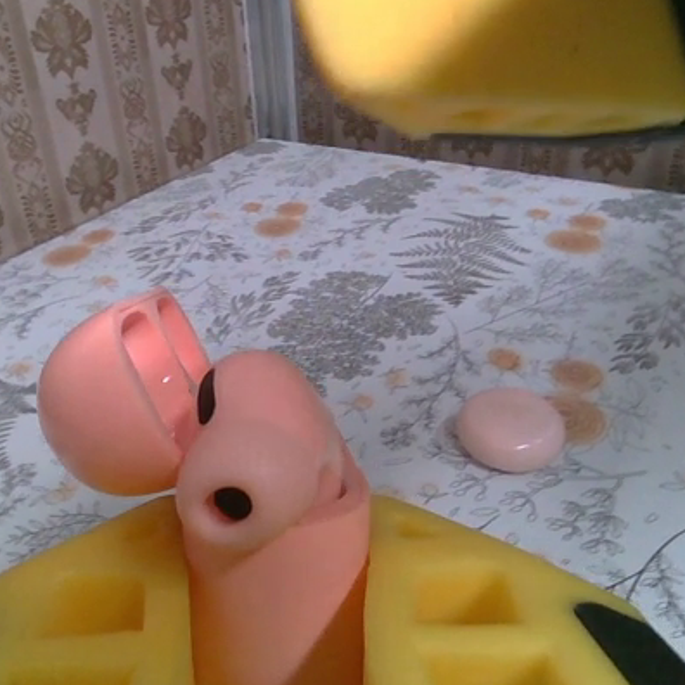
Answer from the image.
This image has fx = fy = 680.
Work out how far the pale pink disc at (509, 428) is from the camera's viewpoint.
It's 31.6 cm away.
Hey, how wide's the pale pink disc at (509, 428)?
Close to 4.9 cm.
